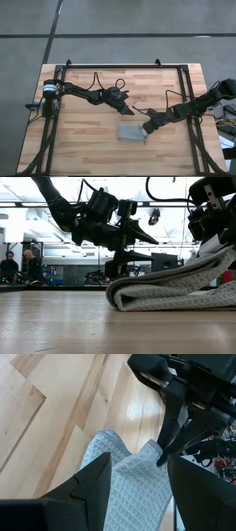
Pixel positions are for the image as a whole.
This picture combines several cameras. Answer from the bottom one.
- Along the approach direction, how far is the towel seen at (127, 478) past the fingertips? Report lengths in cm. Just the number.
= 7.3
